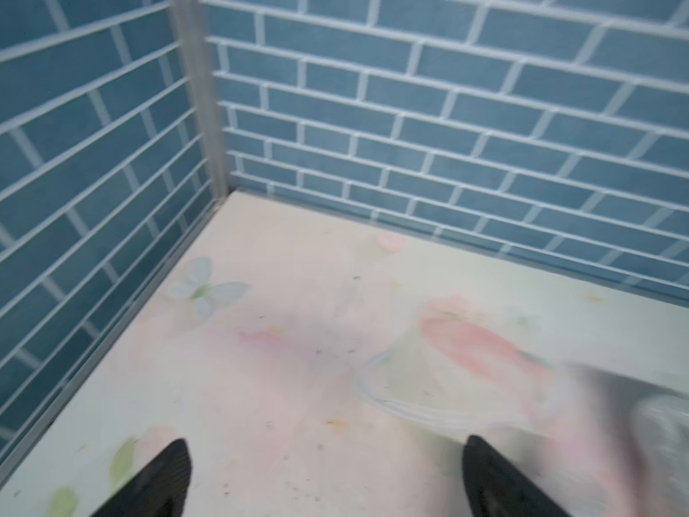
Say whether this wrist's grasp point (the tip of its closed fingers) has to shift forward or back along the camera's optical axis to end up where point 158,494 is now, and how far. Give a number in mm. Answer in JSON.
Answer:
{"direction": "back", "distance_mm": 25}

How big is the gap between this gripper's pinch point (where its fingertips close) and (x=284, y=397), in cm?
25.9

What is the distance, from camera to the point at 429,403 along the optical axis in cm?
35.0

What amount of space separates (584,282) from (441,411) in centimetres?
38.7

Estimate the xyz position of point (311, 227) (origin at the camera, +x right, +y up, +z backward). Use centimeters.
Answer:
(-6.0, 4.9, -51.1)

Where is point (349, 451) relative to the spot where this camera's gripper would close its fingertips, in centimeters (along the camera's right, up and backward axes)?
(1.0, -13.8, -20.9)

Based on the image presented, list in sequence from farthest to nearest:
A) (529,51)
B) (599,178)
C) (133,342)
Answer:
(599,178)
(529,51)
(133,342)

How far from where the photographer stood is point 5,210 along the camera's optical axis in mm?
260

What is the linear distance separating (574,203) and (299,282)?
17.44 inches

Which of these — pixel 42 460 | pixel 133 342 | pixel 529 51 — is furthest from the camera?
pixel 529 51

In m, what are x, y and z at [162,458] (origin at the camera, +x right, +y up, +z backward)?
(-0.052, -0.053, -0.077)

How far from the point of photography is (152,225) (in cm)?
45.7

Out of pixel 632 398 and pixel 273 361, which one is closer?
pixel 273 361

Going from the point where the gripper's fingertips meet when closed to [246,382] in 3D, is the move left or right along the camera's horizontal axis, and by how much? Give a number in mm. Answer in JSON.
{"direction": "left", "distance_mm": 110}

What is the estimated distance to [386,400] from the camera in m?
0.344

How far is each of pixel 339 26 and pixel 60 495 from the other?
0.568 meters

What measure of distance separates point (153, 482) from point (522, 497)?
0.089m

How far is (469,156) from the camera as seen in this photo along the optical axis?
18.37 inches

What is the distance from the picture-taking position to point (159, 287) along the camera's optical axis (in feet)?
1.267

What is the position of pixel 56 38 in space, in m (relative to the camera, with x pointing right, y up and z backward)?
(-0.283, 0.203, -0.278)

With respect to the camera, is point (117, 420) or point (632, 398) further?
point (632, 398)

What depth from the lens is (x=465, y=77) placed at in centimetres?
40.7

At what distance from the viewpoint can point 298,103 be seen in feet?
1.537

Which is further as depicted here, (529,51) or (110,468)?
(529,51)

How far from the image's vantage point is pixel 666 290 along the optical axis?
54.1 cm

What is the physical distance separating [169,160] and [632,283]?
82.5cm

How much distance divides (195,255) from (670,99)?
64.6 cm
